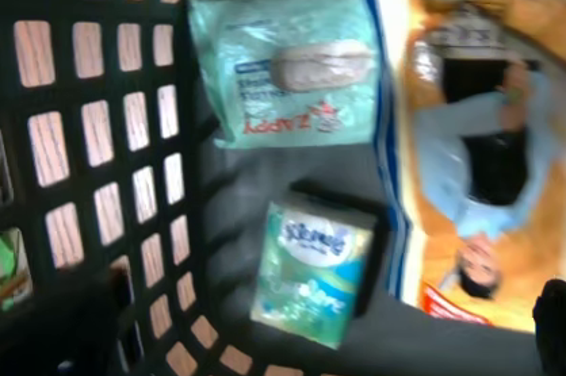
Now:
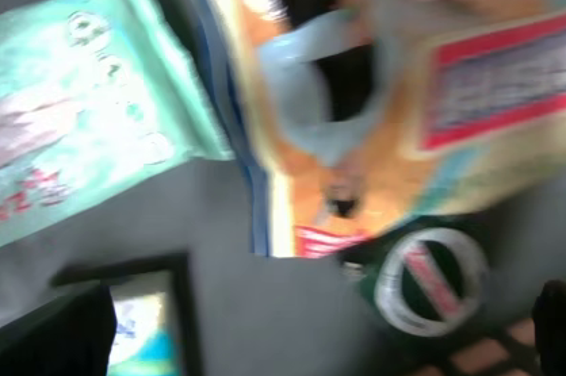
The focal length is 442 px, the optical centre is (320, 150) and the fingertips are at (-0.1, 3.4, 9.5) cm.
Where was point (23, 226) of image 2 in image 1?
[297, 139]
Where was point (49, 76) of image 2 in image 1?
[362, 35]
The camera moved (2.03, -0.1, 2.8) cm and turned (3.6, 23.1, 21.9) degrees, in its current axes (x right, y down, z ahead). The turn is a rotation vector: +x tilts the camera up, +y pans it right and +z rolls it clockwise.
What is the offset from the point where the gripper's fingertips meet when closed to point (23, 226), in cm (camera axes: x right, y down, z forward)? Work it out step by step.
Match in image 1: (297, 139)
Lens distortion: small
Corrected for the turn = (297, 139) rotated by (-3.6, -23.1, -21.9) degrees = (111, 214)
Disparity in x = 111 − 23 = 88 px
Pixels from centre = 111 − 320 = -209 px
Depth = (focal length × move right − pixels from centre × move ahead) ÷ disparity = (442 × 2.03 − (-209) × 2.8) ÷ 88 = (897.26 − (-585.2)) ÷ 88 = 1482.46 ÷ 88 = 16.8 cm
Right of the camera = (x − centre x) × depth ÷ focal length = (23 − 320) × 16.8 ÷ 442 = -11.3 cm
Down from the camera = (y − centre y) × depth ÷ focal length = (226 − 150) × 16.8 ÷ 442 = 2.9 cm
From the fingertips = (right, down, depth) − fingertips = (-11.3, 2.9, 16.8) − (-0.1, 3.4, 9.5) = (-11.2, -0.5, 7.3) cm
Between the fingers? no
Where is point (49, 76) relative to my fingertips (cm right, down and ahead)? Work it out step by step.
Match in image 1: (362, 35)
Lens distortion: small
Corrected for the turn = (362, 35) rotated by (-3.6, -23.1, -21.9) degrees = (140, 85)
Disparity in x = 140 − 49 = 91 px
Pixels from centre = 140 − 320 = -180 px
Depth = (focal length × move right − pixels from centre × move ahead) ÷ disparity = (442 × 2.03 − (-180) × 2.8) ÷ 91 = (897.26 − (-504)) ÷ 91 = 1401.26 ÷ 91 = 15.4 cm
Right of the camera ≈ -9.6 cm
Down from the camera ≈ -2.6 cm
From the fingertips = (right, down, depth) − fingertips = (-9.6, -2.6, 15.4) − (-0.1, 3.4, 9.5) = (-9.5, -6.0, 5.9) cm
Between the fingers? no
